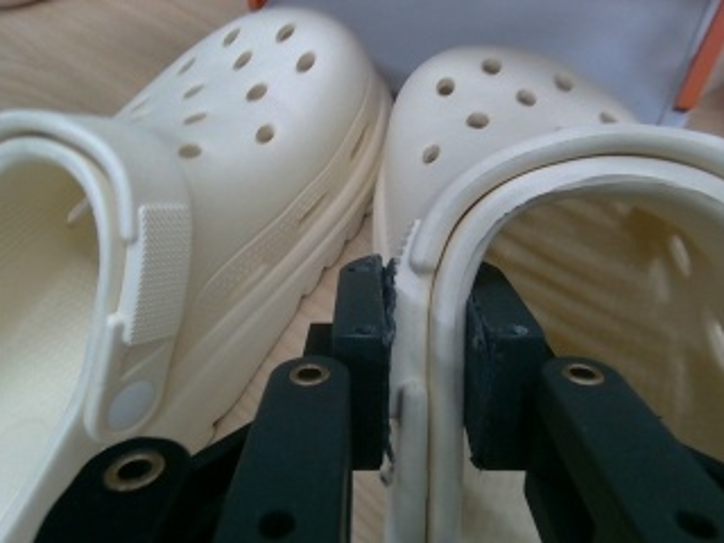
Q1. Between the spot at x=91, y=227 and the spot at x=188, y=272, which is further from where the shot was taken? Answer in a sentence.
A1. Comparing how far the spot at x=188, y=272 and the spot at x=91, y=227 are from the camera, the farther is the spot at x=91, y=227.

Q2. Between the spot at x=501, y=424 and the spot at x=283, y=494, which is further from where the shot was taken? Answer in a sentence.
A2. Comparing how far the spot at x=283, y=494 and the spot at x=501, y=424 are from the camera, the farther is the spot at x=501, y=424.

Q3. Between the spot at x=50, y=28 and the spot at x=709, y=406, which is further from where the shot was taken? Answer in a sentence.
A3. Comparing how far the spot at x=709, y=406 and the spot at x=50, y=28 are from the camera, the farther is the spot at x=50, y=28.

